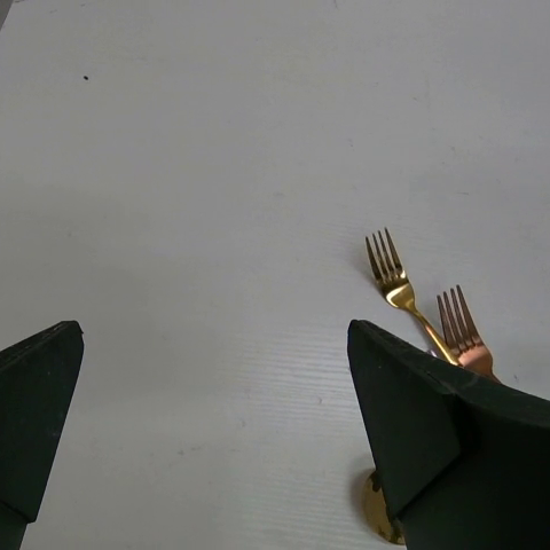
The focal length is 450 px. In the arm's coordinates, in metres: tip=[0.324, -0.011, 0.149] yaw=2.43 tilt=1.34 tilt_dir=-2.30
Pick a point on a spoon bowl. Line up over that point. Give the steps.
Spoon bowl: at (380, 521)
Going straight down, the gripper lands at: (199, 406)
Offset right in the image ≈ 0.104 m
Offset up in the image ≈ -0.064 m
Image right, in the arm's axes = (cos(yaw), sin(yaw)) = (cos(2.43), sin(2.43)) = (-0.757, 0.653)
Image up, in the arm's axes = (-sin(yaw), cos(yaw)) = (-0.653, -0.757)
Move = offset right × image right + offset up × image up = 0.104 × (-0.757, 0.653) + (-0.064) × (-0.653, -0.757) = (-0.037, 0.116) m
New position = tip + move = (0.324, -0.011) + (-0.037, 0.116) = (0.287, 0.105) m
Length of the move = √((-0.037)² + 0.116²) = 0.122 m
Lined up already (within 0.02 m)? 0.122 ≥ 0.02, so no
